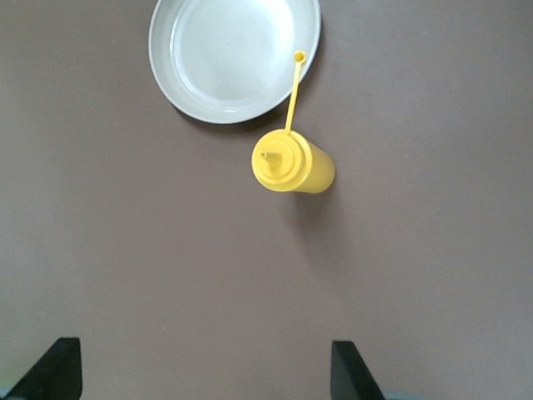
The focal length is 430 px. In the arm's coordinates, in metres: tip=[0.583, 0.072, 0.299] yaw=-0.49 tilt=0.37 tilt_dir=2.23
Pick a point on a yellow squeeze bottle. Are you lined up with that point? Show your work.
Yellow squeeze bottle: at (290, 164)
Going straight down, the gripper lands at: (321, 258)
Offset right in the picture ≈ 0.000 m
Offset up in the picture ≈ 0.086 m
Picture right, in the arm's axes = (cos(yaw), sin(yaw)) = (cos(-0.49), sin(-0.49)) = (0.882, -0.471)
Picture up, in the arm's axes = (-sin(yaw), cos(yaw)) = (0.471, 0.882)
Move = offset right × picture right + offset up × picture up = 0.000 × (0.882, -0.471) + 0.086 × (0.471, 0.882) = (0.041, 0.076) m
New position = tip + move = (0.583, 0.072) + (0.041, 0.076) = (0.624, 0.148) m
Distance to move = √(0.041² + 0.076²) = 0.086 m
Lined up (within 0.02 m)? 0.086 ≥ 0.02, so no
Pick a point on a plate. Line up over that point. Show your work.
Plate: at (233, 16)
Going straight down, the gripper lands at: (321, 258)
Offset right in the picture ≈ -0.094 m
Offset up in the picture ≈ 0.272 m
Picture right, in the arm's axes = (cos(yaw), sin(yaw)) = (cos(-0.49), sin(-0.49)) = (0.882, -0.471)
Picture up, in the arm's axes = (-sin(yaw), cos(yaw)) = (0.471, 0.882)
Move = offset right × picture right + offset up × picture up = -0.094 × (0.882, -0.471) + 0.272 × (0.471, 0.882) = (0.045, 0.284) m
New position = tip + move = (0.583, 0.072) + (0.045, 0.284) = (0.628, 0.356) m
Distance to move = √(0.045² + 0.284²) = 0.288 m
Lined up already (within 0.02 m)? 0.288 ≥ 0.02, so no
